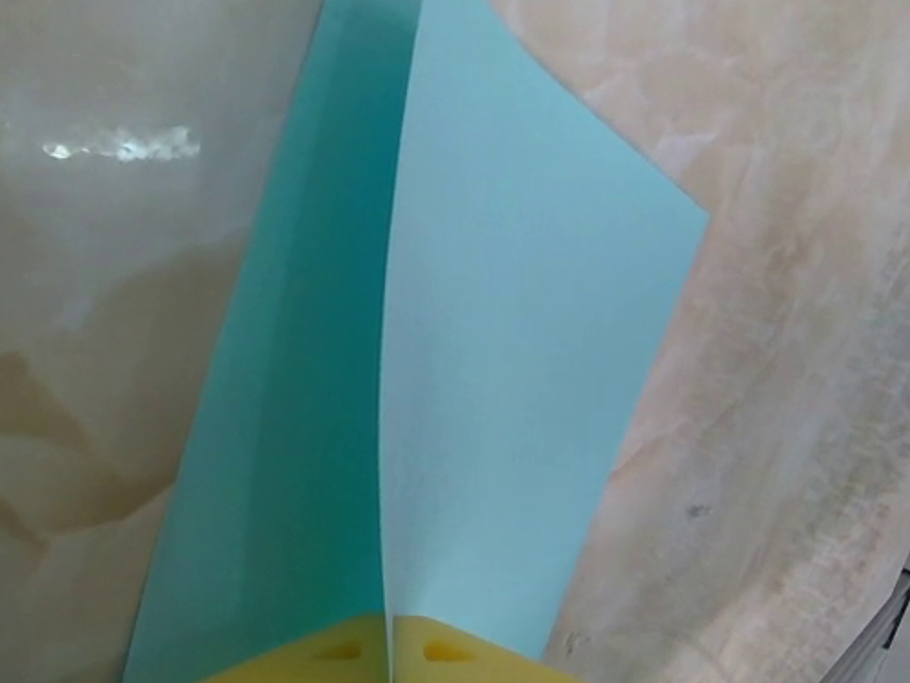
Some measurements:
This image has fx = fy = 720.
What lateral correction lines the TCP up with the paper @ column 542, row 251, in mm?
22mm to the right
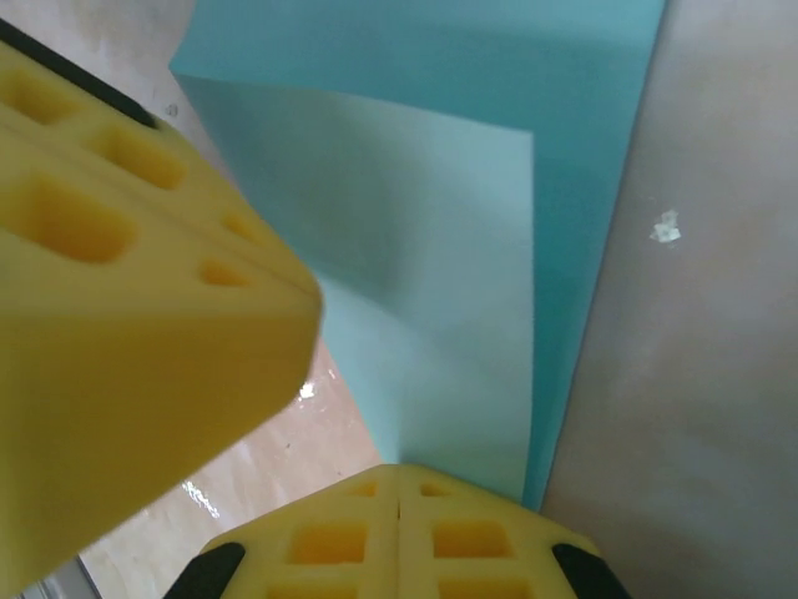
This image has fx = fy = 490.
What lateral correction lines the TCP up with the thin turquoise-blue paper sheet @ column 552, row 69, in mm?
22mm to the right
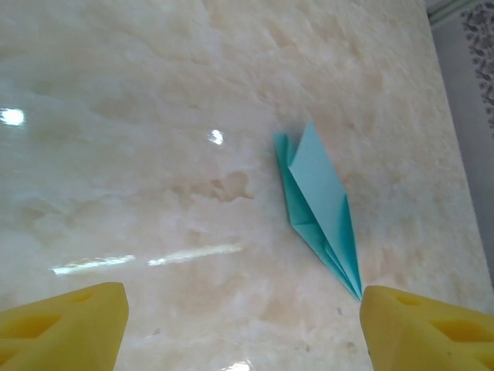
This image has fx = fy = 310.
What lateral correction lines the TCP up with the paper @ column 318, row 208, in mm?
75mm to the right
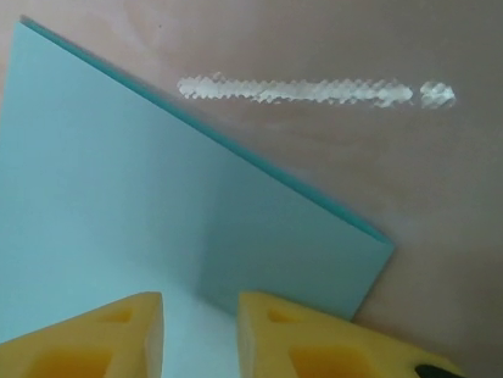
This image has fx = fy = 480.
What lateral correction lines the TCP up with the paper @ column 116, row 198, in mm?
19mm to the left
